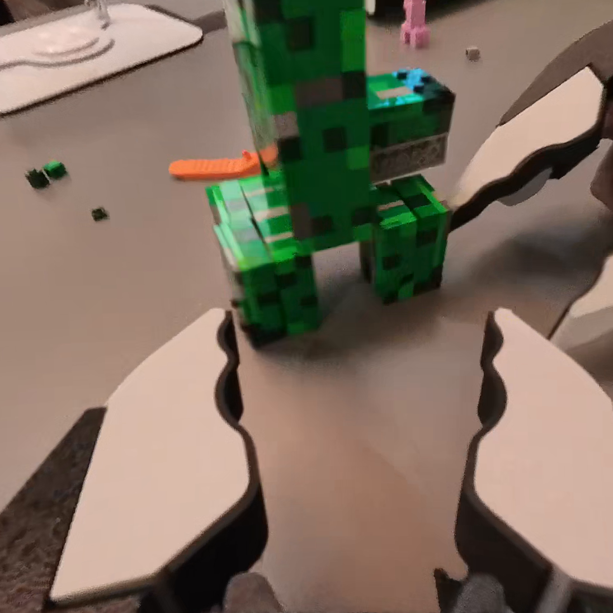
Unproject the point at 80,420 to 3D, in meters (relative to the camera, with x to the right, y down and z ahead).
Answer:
(-0.041, 0.023, 0.090)

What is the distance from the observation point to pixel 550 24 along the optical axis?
453mm

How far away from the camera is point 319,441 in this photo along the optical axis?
181mm

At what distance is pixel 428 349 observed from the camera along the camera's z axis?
0.673ft

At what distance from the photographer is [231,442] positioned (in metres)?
0.081

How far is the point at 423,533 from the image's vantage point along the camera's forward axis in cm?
15.1

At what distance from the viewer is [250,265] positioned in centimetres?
18.4

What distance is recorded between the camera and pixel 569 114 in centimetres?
18.7

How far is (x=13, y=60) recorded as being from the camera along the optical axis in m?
0.475

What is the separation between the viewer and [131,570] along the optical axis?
62mm
